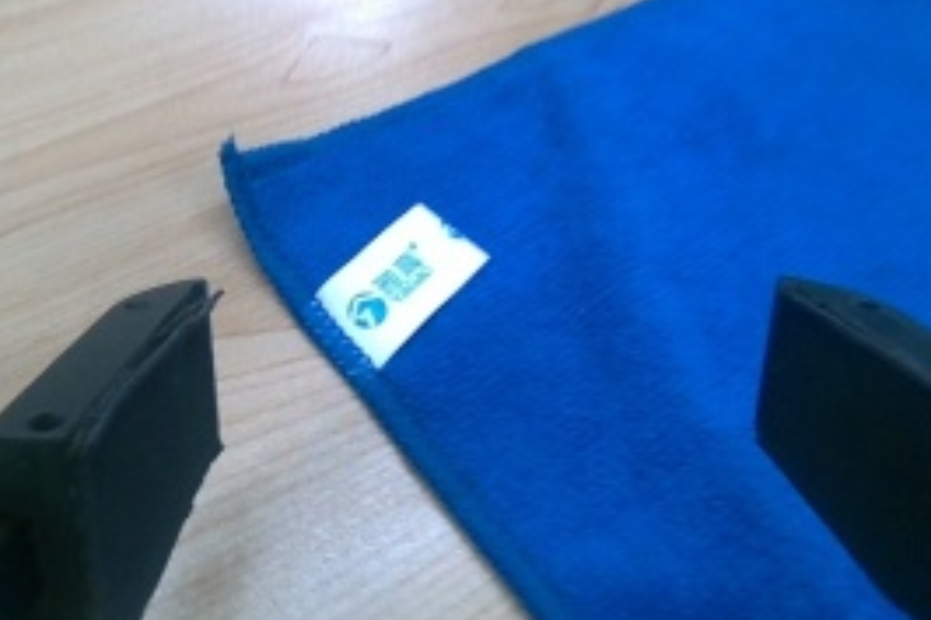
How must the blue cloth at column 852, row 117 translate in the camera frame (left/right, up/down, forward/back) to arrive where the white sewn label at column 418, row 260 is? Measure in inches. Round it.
left: 5 in, then down: 2 in, then back: 2 in

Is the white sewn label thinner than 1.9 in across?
yes

